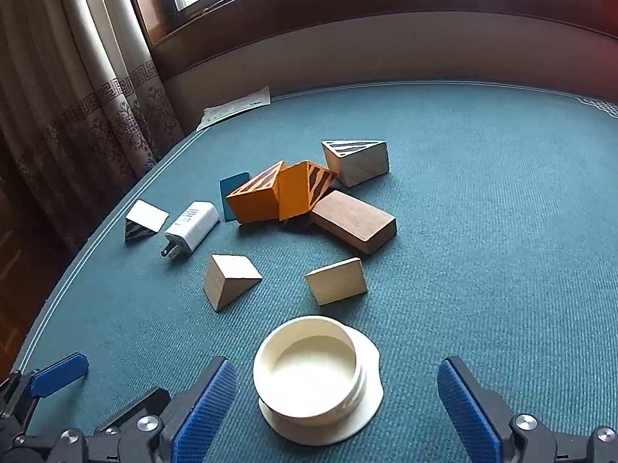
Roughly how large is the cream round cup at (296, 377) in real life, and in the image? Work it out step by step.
Actual span ≈ 4.7 cm
Endpoints: (258, 394), (355, 352)
Span in pixels = √((355 - 258)² + (394 - 352)²) = 106 px
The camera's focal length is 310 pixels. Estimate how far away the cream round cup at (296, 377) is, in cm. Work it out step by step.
Distance = focal length · actual span / span in pixels = 310 · 4.7 / 106 = 13.7 cm
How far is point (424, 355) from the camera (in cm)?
14.4
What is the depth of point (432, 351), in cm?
14.4
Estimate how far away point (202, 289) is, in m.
0.210
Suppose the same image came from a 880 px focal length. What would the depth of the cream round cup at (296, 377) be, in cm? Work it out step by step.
Distance = focal length · actual span / span in pixels = 880 · 4.7 / 106 = 39.0 cm
